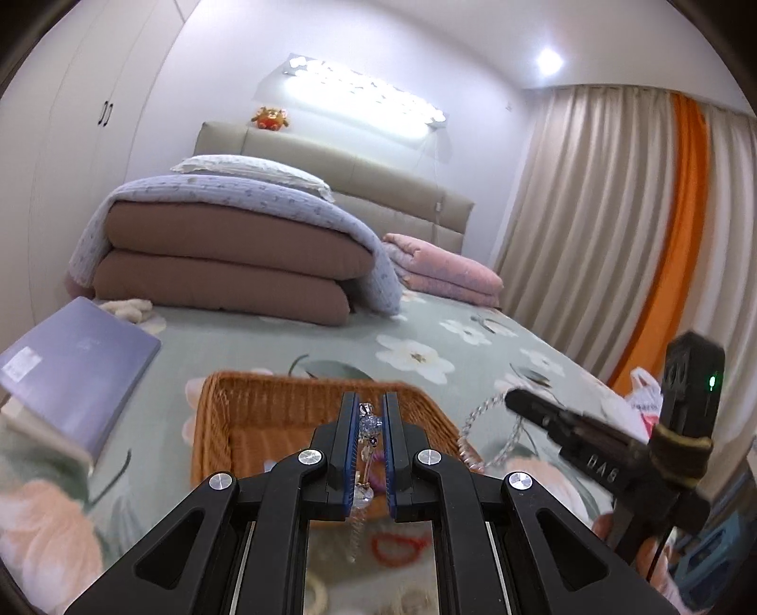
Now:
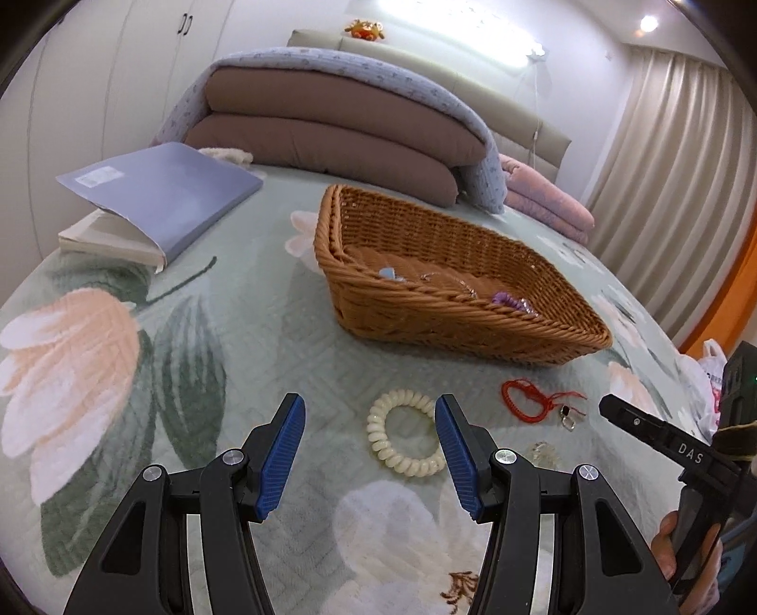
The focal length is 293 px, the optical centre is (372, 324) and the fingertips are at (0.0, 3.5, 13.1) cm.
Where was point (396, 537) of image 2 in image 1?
out of view
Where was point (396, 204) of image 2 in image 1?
[268, 383]
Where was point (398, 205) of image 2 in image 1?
[271, 384]
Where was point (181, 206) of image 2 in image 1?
[94, 395]
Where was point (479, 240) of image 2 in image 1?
[352, 395]
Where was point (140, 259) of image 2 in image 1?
[73, 456]
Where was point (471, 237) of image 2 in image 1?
[344, 395]
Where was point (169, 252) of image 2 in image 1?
[94, 450]
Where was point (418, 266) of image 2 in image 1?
[296, 437]
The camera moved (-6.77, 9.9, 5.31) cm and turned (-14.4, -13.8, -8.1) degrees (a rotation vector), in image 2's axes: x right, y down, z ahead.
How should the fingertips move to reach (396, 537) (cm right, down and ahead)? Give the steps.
Match in image 1: out of view, so can't triangulate
Depth ≈ 11.2 cm
Right of the camera ≈ 1.1 cm
Down from the camera ≈ 10.1 cm
Offset = (right, down, depth) - fingertips = (1.1, 10.1, 11.2) - (0.0, 3.5, 13.1) = (1.1, 6.6, -1.9) cm
Between the fingers? no
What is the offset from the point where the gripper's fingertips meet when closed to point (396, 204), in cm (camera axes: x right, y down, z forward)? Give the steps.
Match in image 1: (268, 383)
Lens distortion: too large to triangulate
Depth ≈ 29.2 cm
Right of the camera ≈ 2.5 cm
Down from the camera ≈ -12.8 cm
Offset = (right, down, depth) - fingertips = (2.5, -12.8, 29.2) - (0.0, 3.5, 13.1) = (2.5, -16.3, 16.1) cm
Between the fingers? no
